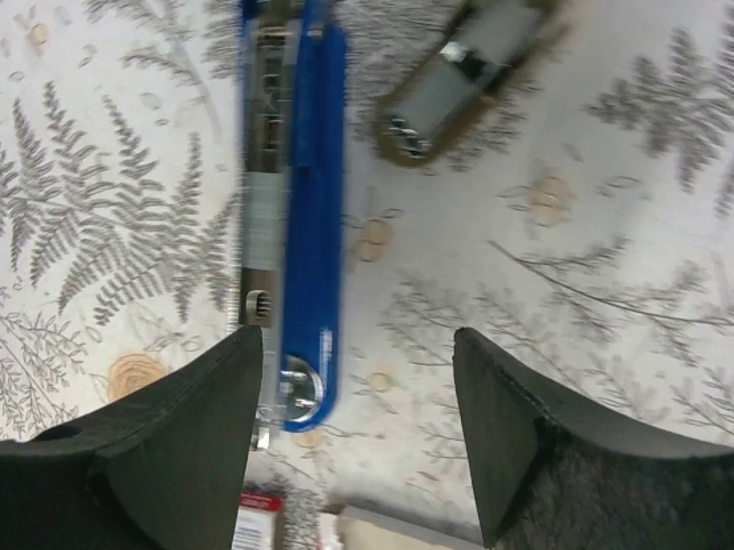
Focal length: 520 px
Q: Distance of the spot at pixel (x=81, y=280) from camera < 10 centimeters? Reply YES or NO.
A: NO.
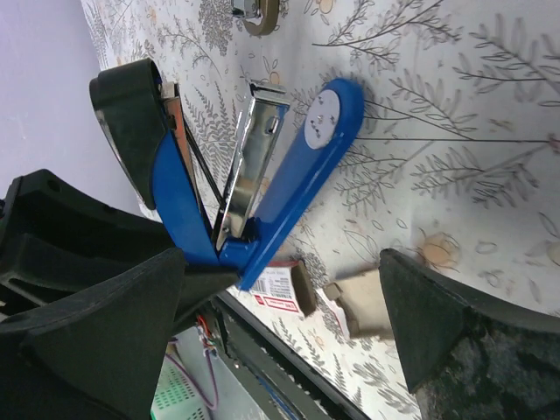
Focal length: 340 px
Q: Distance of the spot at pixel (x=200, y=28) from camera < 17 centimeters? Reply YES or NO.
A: NO.
